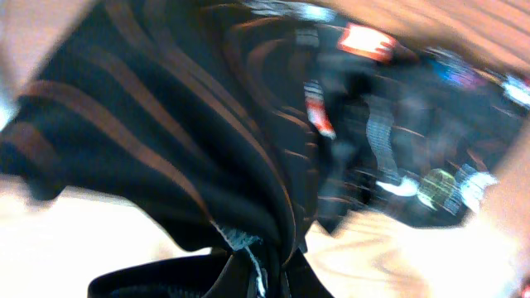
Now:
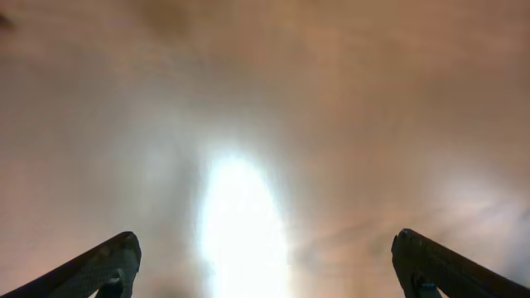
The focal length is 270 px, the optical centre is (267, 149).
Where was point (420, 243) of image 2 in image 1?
on the gripper
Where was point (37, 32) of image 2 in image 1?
out of view
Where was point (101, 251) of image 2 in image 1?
on the gripper
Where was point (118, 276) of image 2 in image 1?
on the gripper
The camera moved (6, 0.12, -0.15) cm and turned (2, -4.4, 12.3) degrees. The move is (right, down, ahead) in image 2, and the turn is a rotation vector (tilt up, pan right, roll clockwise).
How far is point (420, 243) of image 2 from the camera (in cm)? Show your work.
In image 1: it moves with the camera, so can't triangulate
Depth ≈ 8.0 cm
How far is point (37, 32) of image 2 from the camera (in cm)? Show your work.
In image 1: out of view, so can't triangulate
Depth ≈ 17.5 cm
